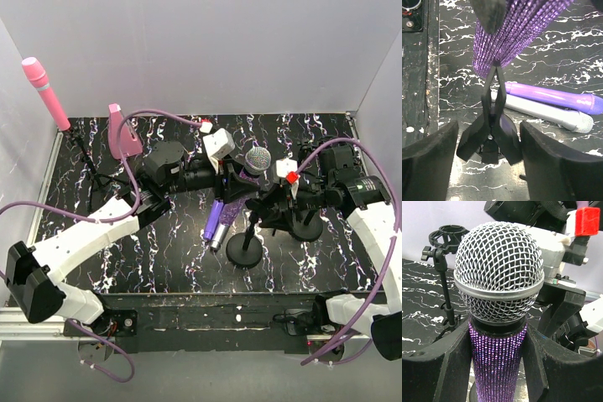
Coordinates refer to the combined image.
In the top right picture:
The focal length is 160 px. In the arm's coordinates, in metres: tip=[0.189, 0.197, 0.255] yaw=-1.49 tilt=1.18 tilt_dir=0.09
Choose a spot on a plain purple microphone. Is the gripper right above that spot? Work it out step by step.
Plain purple microphone: pixel (548, 95)
Where the gripper would land: (488, 123)
Gap right in the picture ~ 0.135 m
Gap up in the picture ~ 0.106 m
Picture right, in the arm's axes = (cos(yaw), sin(yaw)) = (cos(-1.49), sin(-1.49)) = (0.081, -0.997)
Picture up, in the arm's axes = (-sin(yaw), cos(yaw)) = (0.997, 0.081)
Move = gap right * picture right + gap up * picture up = 0.135 * (0.081, -0.997) + 0.106 * (0.997, 0.081) = (0.117, -0.126) m
New position = tip + move = (0.189, 0.197) + (0.117, -0.126) = (0.306, 0.071) m
Distance to move = sqrt(0.117**2 + (-0.126)**2) = 0.172 m
Lined up (within 0.02 m)? 0.172 >= 0.02, so no
